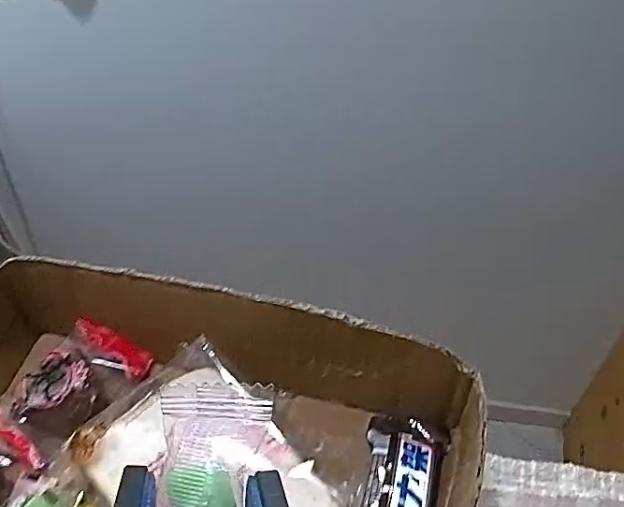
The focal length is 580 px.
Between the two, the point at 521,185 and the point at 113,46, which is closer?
the point at 113,46

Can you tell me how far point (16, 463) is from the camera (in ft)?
0.797

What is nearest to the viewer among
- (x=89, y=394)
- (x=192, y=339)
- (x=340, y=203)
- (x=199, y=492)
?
(x=199, y=492)

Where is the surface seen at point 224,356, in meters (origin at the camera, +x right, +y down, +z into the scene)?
(-0.044, 0.052, 0.285)

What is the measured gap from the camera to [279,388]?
0.288m

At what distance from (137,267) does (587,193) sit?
65.8 centimetres

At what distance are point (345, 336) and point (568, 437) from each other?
0.896 meters

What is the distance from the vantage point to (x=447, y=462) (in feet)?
0.816

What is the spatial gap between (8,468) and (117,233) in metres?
0.614

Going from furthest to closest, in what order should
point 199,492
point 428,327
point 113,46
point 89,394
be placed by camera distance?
point 428,327
point 113,46
point 89,394
point 199,492

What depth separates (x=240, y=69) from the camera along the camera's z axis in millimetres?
605

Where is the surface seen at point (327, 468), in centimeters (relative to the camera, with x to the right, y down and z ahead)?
(1.0, 10.1, 26.2)

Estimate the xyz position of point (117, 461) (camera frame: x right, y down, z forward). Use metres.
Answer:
(-0.083, 0.090, 0.229)

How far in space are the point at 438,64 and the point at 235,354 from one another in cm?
41.5

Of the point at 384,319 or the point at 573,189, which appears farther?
the point at 384,319

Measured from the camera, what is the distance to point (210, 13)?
0.559 meters

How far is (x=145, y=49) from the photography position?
0.595 m

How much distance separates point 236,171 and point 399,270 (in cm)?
26.2

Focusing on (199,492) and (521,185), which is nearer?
(199,492)

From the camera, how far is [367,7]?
536 millimetres

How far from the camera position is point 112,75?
0.623 metres

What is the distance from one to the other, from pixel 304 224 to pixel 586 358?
0.517 metres

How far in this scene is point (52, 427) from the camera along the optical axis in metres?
0.251
